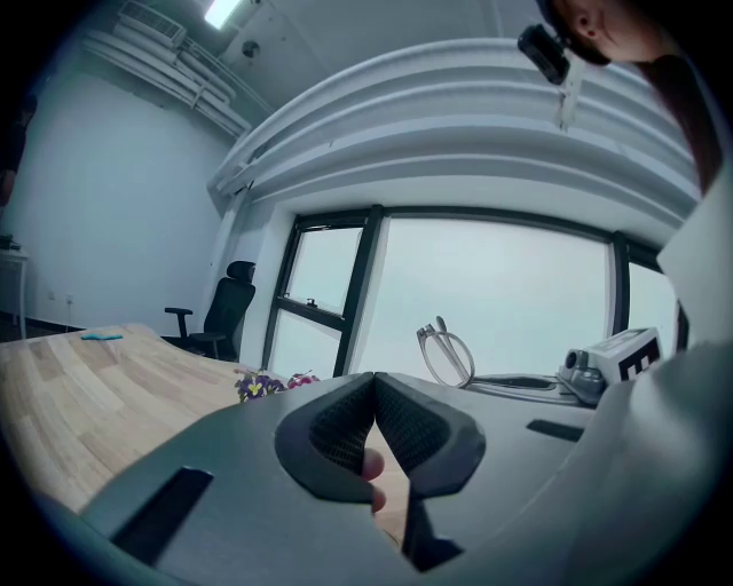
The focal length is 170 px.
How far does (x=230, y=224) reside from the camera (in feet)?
4.962

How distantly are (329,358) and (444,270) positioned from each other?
1.014 meters

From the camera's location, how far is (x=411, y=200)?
1.035 metres

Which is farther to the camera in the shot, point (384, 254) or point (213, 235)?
point (213, 235)

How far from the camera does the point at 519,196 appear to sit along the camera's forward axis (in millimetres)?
667

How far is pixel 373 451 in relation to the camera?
0.319 m

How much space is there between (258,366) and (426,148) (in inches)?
86.76

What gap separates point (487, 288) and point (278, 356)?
1.785 metres

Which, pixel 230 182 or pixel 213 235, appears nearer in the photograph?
pixel 230 182

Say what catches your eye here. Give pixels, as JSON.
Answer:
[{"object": "glasses", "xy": [447, 355]}]

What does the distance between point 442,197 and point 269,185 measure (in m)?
1.651

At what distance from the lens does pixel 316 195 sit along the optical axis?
3.834ft

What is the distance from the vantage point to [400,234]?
1173 millimetres

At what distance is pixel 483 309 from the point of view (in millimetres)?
882

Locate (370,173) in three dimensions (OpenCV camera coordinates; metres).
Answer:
(0.005, -0.724, 0.943)

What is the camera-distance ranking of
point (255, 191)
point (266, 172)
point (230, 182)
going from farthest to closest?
point (255, 191) > point (230, 182) > point (266, 172)

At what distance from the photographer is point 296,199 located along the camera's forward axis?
4.198 feet

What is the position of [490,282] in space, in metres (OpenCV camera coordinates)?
(0.699, -0.052, 0.882)
